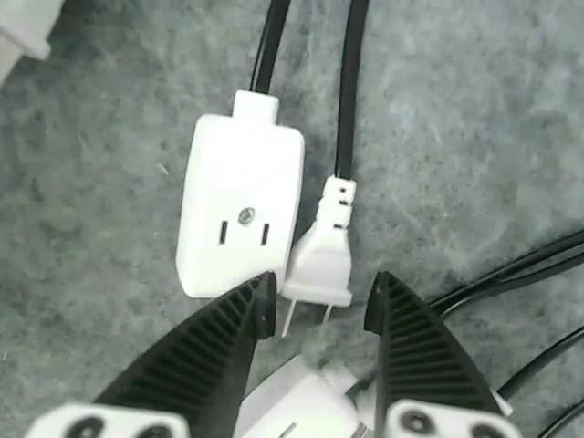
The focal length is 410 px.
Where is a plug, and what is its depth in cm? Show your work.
Pixel: (246, 160)
Edge pixels: (230, 288), (253, 92)
Span in the image = sqrt((253 - 230)^2 + (288 - 92)^2) = 197 px
Actual span: about 5.3 cm
Depth = focal length * actual span / span in the image = 410 * 5.3 / 197 = 11.0 cm
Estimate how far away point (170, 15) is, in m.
0.116
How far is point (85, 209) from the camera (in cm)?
12.4
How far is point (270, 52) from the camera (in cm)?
11.4
